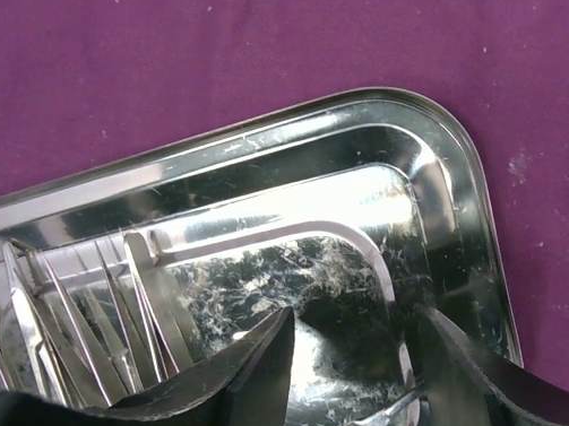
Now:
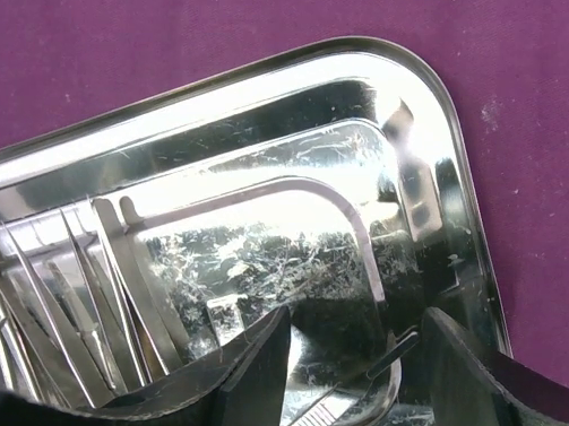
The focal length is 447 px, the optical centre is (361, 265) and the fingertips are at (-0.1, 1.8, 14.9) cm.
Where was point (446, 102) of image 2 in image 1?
[470, 149]
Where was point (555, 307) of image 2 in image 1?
out of view
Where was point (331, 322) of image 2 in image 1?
[351, 360]
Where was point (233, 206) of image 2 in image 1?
[258, 244]
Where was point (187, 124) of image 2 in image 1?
[215, 164]
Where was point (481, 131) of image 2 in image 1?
[507, 183]
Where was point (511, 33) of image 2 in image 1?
[542, 86]
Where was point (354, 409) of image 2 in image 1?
out of view
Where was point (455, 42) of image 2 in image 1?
[484, 94]
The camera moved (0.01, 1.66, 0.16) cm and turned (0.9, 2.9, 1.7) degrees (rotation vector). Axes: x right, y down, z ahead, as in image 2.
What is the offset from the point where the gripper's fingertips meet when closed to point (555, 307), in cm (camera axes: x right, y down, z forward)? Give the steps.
In image 1: out of view, so can't triangulate
Depth ≈ 14.2 cm
Right of the camera = (x − centre x) × depth ÷ focal length = (555 − 361) × 14.2 ÷ 447 = 6.2 cm
Down from the camera = (y − centre y) × depth ÷ focal length = (307 − 265) × 14.2 ÷ 447 = 1.3 cm
Offset = (right, down, depth) − fingertips = (6.2, 1.3, 14.2) − (-0.1, 1.8, 14.9) = (6.3, -0.5, -0.7) cm
Between the fingers? no
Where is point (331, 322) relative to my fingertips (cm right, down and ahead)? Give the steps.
In image 1: (351, 360)
Lens distortion: small
Without the rotation = (351, 360) rotated by (-0.9, -2.9, -1.7) degrees = (331, 368)
Disparity in y = 368 − 322 = 46 px
Pixels from centre = 368 − 265 = 103 px
Depth = (focal length × move down − pixels from centre × move ahead) ÷ disparity = (447 × 1.66 − 103 × 0.16) ÷ 46 = (742.02 − 16.48) ÷ 46 = 725.54 ÷ 46 = 15.8 cm
Right of the camera = (x − centre x) × depth ÷ focal length = (331 − 361) × 15.8 ÷ 447 = -1.1 cm
Down from the camera = (y − centre y) × depth ÷ focal length = (322 − 265) × 15.8 ÷ 447 = 2.0 cm
Offset = (right, down, depth) − fingertips = (-1.1, 2.0, 15.8) − (-0.1, 1.8, 14.9) = (-1.0, 0.2, 0.9) cm
Between the fingers? yes
